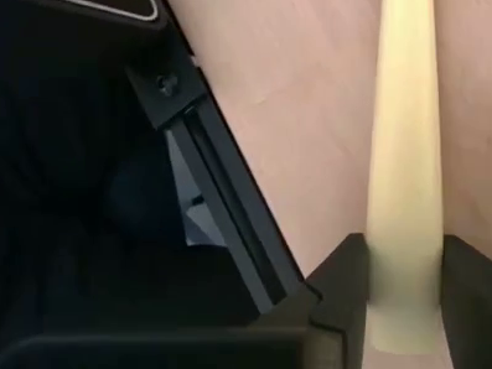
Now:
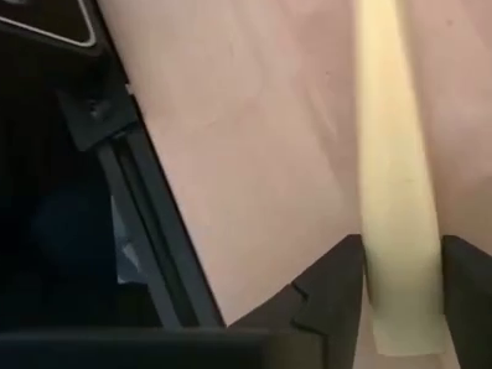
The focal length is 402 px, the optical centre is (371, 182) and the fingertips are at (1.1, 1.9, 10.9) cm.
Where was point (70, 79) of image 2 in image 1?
[136, 57]
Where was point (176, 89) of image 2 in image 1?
[244, 58]
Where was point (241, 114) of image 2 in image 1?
[314, 81]
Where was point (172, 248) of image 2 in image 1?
[253, 220]
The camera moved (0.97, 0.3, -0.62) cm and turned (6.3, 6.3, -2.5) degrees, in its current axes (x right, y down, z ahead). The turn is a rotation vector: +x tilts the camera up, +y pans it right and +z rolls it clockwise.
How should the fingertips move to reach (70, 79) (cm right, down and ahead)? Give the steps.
In image 1: (136, 57)
Lens distortion: small, but the point shifts too little to triangulate reliably
Estimated depth ≈ 11.8 cm
Right of the camera ≈ -9.0 cm
Down from the camera ≈ -3.1 cm
From the fingertips = (right, down, depth) - fingertips = (-9.0, -3.1, 11.8) - (1.1, 1.9, 10.9) = (-10.1, -5.0, 0.9) cm
Would the fingertips close on that exact spot? no
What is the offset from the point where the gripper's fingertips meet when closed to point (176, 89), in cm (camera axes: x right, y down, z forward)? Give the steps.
In image 1: (244, 58)
Lens distortion: small
Corrected for the turn = (244, 58) rotated by (-6.3, -6.3, 2.5) degrees = (203, 95)
Parallax in x = 203 - 176 = 27 px
Pixels from centre = 203 - 371 = -168 px
Depth = (focal length · move right - pixels from centre · move ahead) / parallax = (402 · 0.97 - (-168) · (-0.62)) / 27 = (389.94 - 104.16) / 27 = 285.78 / 27 = 10.6 cm
Right of the camera = (x - centre x) · depth / focal length = (176 - 371) · 10.6 / 402 = -5.1 cm
Down from the camera = (y - centre y) · depth / focal length = (89 - 182) · 10.6 / 402 = -2.5 cm
From the fingertips = (right, down, depth) - fingertips = (-5.1, -2.5, 10.6) - (1.1, 1.9, 10.9) = (-6.2, -4.4, -0.3) cm
Would the fingertips close on that exact spot? no
